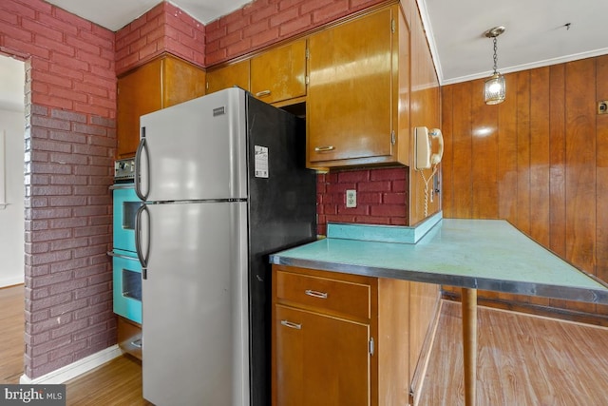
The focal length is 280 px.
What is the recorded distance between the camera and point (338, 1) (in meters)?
1.56

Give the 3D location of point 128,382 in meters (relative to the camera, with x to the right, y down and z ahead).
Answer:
(-1.17, 1.20, 1.91)

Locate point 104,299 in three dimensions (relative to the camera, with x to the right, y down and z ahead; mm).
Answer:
(-1536, 744, 2188)

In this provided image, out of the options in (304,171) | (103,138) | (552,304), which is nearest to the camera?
(304,171)

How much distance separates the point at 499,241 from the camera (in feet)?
5.31

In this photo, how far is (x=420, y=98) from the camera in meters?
1.99

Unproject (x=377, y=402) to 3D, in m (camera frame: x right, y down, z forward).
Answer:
(0.29, 0.78, 1.11)

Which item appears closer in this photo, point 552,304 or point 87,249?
point 87,249

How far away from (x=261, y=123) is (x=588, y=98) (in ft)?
10.6

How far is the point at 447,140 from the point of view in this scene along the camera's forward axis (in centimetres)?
334

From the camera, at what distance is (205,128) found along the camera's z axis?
1355mm

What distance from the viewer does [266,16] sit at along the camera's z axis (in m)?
1.82

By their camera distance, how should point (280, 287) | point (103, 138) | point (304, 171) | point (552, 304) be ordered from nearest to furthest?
point (280, 287), point (304, 171), point (103, 138), point (552, 304)

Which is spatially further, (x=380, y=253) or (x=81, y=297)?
(x=81, y=297)

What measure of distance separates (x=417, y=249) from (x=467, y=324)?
1.26 ft

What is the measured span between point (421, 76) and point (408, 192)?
37.2 inches

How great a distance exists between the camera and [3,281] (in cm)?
391

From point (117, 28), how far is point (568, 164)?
416 cm

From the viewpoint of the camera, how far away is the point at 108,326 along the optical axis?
2205mm

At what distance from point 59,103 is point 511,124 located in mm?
4018

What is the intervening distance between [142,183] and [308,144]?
96 centimetres

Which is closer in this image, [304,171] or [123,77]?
[304,171]

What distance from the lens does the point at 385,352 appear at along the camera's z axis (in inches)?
46.2
